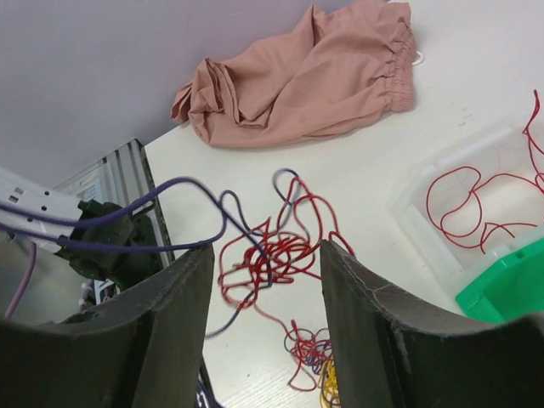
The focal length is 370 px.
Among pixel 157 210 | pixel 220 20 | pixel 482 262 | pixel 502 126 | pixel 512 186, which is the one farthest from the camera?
pixel 220 20

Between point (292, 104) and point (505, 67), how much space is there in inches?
12.29

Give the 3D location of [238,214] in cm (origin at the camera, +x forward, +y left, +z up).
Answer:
(54.9, 5.0, -1.6)

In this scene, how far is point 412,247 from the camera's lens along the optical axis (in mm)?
433

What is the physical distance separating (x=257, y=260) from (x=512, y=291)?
290 millimetres

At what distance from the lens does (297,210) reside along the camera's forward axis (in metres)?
0.518

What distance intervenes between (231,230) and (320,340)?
0.672 feet

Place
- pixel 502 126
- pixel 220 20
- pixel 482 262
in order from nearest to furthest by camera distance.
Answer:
1. pixel 482 262
2. pixel 502 126
3. pixel 220 20

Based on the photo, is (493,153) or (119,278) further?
(119,278)

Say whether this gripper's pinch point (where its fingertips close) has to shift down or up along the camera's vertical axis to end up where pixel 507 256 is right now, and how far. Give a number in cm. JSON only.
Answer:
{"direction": "down", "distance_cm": 2.8}

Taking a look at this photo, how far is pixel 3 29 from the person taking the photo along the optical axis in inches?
21.23

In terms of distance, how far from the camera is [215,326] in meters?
0.463

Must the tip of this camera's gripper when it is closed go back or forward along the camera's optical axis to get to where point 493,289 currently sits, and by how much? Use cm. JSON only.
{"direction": "forward", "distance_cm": 19.4}

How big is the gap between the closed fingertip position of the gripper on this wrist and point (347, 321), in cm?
5.9

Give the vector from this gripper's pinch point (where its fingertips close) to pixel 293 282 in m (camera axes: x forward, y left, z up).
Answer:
(0.311, -0.030, -0.081)

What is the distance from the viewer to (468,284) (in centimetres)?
34.9

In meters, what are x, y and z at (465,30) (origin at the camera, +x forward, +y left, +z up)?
(0.596, -0.314, 0.283)

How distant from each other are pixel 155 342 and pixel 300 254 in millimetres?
411

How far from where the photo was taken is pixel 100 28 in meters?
0.587

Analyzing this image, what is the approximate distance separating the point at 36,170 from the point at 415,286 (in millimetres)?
709

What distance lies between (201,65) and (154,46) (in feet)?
0.281

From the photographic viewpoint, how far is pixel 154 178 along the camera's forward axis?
65.8cm

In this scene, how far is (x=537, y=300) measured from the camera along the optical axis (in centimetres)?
36.1

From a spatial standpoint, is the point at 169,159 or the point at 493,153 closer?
the point at 493,153

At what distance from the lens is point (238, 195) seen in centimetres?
56.9

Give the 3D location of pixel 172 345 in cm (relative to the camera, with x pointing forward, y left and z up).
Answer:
(8.5, 2.3, -3.3)

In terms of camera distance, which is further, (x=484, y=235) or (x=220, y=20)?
(x=220, y=20)
